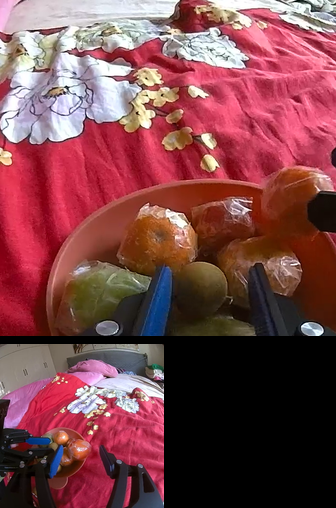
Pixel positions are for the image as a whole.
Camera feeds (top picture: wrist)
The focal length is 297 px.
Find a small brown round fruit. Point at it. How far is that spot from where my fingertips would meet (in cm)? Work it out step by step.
Where the fingertips would meet: pixel (207, 280), depth ≈ 13.1 cm
Small brown round fruit: pixel (201, 289), depth ≈ 12.7 cm
Forward = object depth - fingertip depth = 12.7 - 13.1 = -0.4 cm
Right of the fingertips ≈ -0.3 cm
Down from the fingertips ≈ 0.3 cm
Total distance = sqrt(forward^2 + right^2 + down^2) = sqrt((-0.4)^2 + (-0.3)^2 + 0.3^2) = 0.6 cm
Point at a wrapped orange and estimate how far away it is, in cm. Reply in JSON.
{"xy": [292, 197], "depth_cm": 13.3}
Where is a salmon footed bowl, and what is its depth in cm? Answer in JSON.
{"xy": [93, 232], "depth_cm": 15.2}
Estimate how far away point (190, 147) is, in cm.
21.4
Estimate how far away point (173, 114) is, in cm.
23.2
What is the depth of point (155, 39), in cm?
31.6
